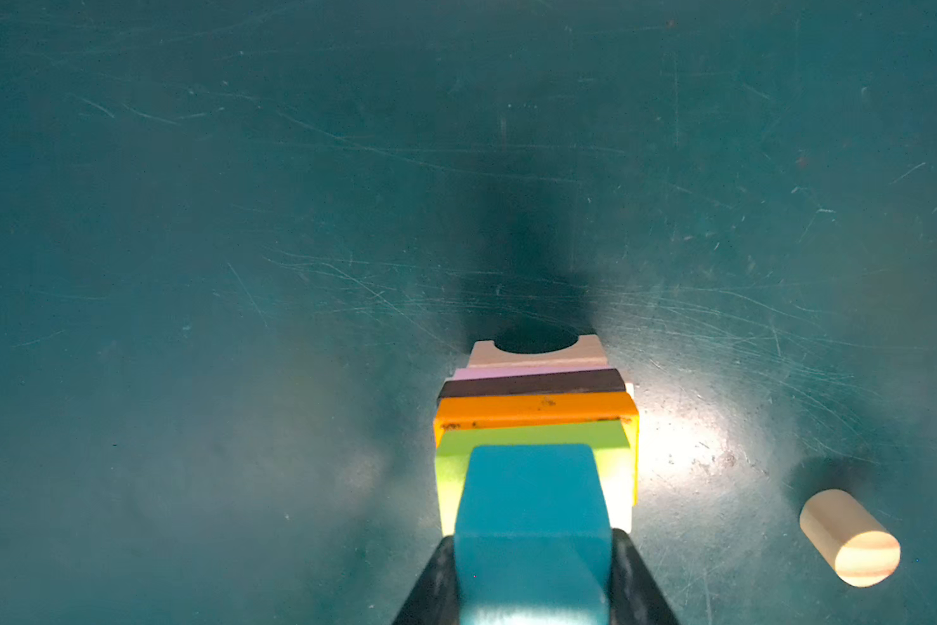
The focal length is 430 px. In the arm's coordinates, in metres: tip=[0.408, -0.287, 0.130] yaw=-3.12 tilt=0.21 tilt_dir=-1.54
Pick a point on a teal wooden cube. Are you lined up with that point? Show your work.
Teal wooden cube: at (532, 502)
Going straight down, the gripper lands at: (525, 554)
Error right in the image ~ 0.001 m
Error up in the image ~ 0.014 m
Image right, in the arm's axes = (cos(yaw), sin(yaw)) = (cos(-3.12), sin(-3.12)) = (-1.000, -0.022)
Image up, in the arm's axes = (-sin(yaw), cos(yaw)) = (0.022, -1.000)
Move = error right * image right + error up * image up = 0.001 * (-1.000, -0.022) + 0.014 * (0.022, -1.000) = (-0.001, -0.014) m
Target = tip + move = (0.408, -0.287) + (-0.001, -0.014) = (0.407, -0.301) m
Length of the move = sqrt((-0.001)**2 + (-0.014)**2) = 0.014 m
Lined up (within 0.02 m)? 0.014 < 0.02, so yes
